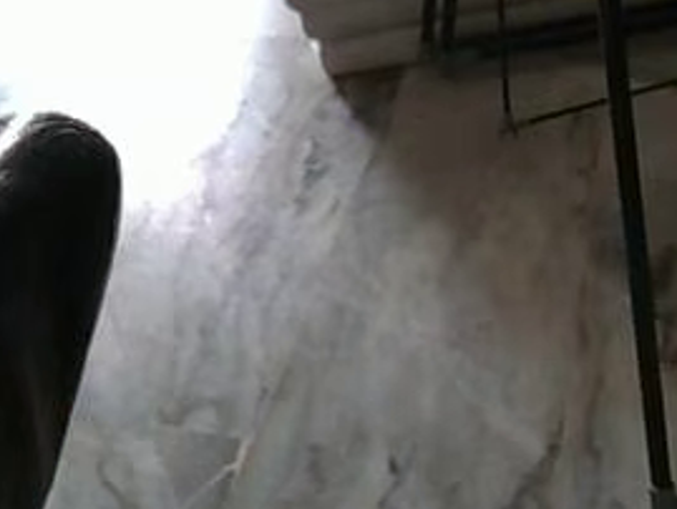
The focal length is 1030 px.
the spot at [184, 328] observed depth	1.15 m.
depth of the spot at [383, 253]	1.20 m.
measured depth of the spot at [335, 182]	1.31 m.
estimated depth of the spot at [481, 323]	1.10 m.
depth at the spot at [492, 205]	1.24 m.
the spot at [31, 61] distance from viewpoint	1.61 m.
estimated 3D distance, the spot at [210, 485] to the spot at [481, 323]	0.32 m.
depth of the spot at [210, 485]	1.00 m.
